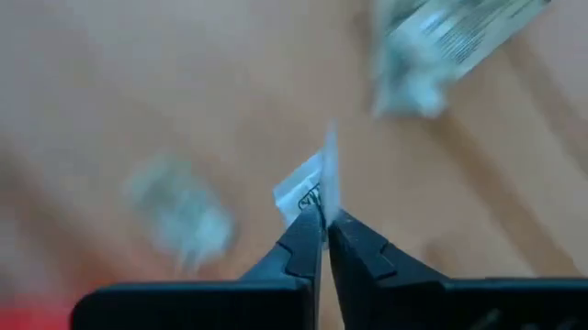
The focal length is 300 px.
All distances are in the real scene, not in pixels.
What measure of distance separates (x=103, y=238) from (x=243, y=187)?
0.087 metres

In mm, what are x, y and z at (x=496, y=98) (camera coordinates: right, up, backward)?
(87, 30, -131)

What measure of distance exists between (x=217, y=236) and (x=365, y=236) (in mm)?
100

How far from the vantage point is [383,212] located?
0.147 meters

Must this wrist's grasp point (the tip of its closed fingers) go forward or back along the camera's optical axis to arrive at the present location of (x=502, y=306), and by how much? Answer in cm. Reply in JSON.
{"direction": "back", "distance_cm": 7.3}

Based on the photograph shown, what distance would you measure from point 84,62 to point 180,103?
5.1 cm

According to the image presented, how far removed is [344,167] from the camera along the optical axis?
0.144 metres

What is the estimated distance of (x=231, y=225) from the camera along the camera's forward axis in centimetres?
15.6

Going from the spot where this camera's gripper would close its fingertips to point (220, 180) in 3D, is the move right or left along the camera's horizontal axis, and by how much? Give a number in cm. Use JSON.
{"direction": "left", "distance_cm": 5.0}

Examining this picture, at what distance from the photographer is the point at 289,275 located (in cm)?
6.0

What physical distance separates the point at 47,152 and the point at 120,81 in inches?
2.32

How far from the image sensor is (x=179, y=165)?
0.496ft

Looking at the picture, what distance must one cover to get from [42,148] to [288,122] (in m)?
0.131

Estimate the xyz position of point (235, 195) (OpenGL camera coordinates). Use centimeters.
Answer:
(-3.2, -1.5, -15.2)

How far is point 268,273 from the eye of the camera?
2.38 inches

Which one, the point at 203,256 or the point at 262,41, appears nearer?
the point at 262,41

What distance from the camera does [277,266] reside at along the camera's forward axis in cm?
6.3

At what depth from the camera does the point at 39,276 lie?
0.573 ft

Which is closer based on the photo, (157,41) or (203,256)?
(157,41)

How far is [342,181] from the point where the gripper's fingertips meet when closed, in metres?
0.040

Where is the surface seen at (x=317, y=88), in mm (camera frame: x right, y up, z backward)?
(8, 36, -137)

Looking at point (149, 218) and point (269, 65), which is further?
point (149, 218)

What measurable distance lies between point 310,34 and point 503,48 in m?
0.083

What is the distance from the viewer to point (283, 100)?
13.9cm

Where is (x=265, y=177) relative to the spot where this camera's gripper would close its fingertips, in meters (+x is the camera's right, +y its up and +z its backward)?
(-0.027, 0.013, -0.039)
